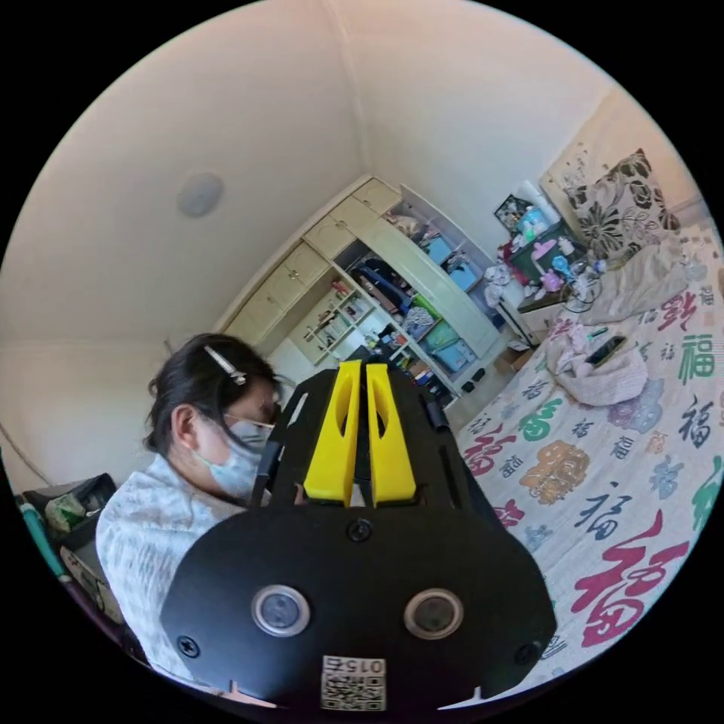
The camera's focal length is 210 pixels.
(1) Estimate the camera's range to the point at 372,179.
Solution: 1920 millimeters.
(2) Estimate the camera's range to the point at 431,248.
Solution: 2079 millimeters.
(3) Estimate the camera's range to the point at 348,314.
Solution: 2591 millimeters.
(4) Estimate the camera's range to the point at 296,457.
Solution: 67 millimeters.
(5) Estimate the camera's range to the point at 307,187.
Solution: 1660 millimeters.
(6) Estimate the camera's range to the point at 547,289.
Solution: 920 millimeters.
